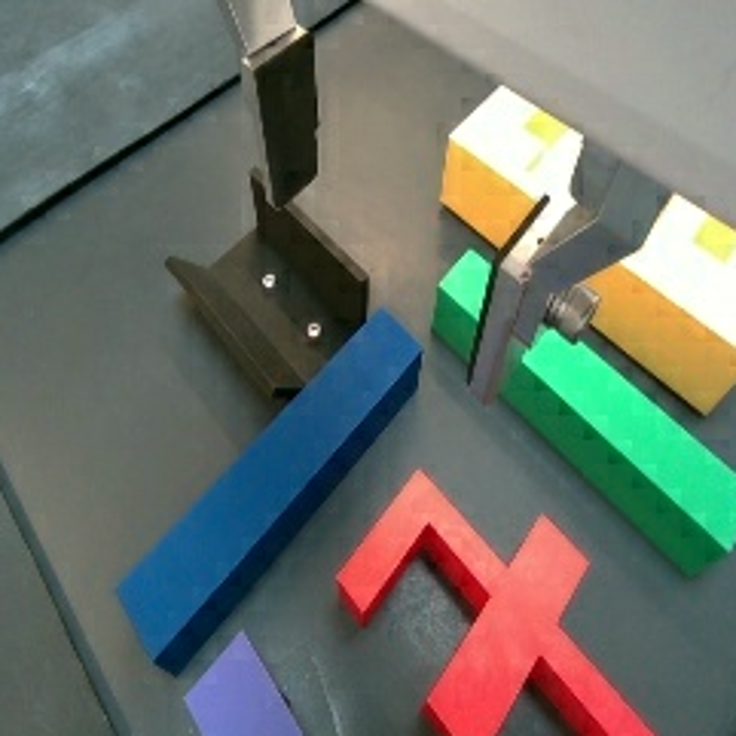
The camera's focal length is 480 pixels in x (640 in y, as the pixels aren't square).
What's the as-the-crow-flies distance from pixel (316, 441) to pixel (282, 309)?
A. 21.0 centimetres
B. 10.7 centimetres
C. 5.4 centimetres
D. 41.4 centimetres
B
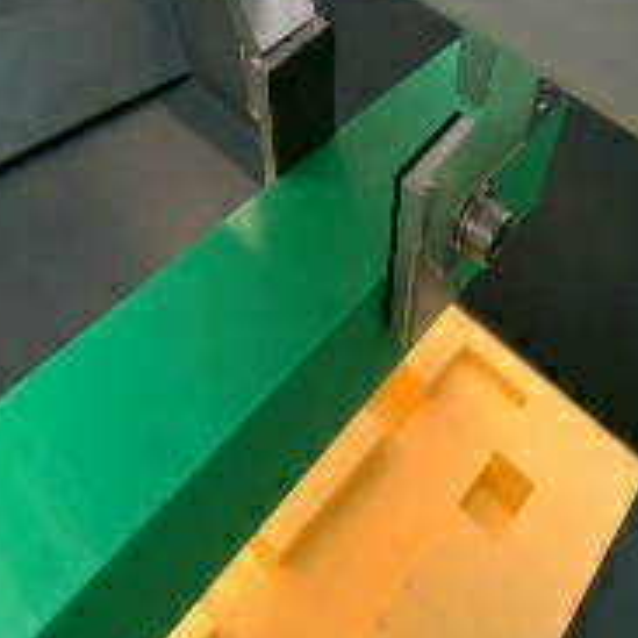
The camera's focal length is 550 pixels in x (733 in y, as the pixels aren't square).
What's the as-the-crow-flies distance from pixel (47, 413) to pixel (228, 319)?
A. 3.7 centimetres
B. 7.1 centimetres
A
